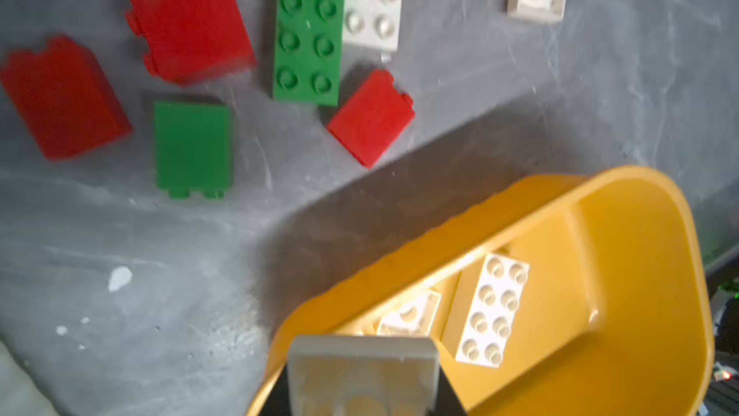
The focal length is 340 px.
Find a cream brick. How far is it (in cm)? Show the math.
Position in the image: (360, 359)
Edge pixels: (291, 409), (431, 409)
Apparent size = 431 − 291 = 140 px
True size ≈ 2.8 cm
Distance from the camera = focal length × true size ÷ apparent size = 340 × 2.8 ÷ 140 = 6.8 cm
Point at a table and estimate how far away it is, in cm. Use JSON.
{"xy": [58, 221], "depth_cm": 16.1}
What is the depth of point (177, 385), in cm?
18.3
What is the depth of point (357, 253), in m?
0.198
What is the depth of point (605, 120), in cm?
22.7
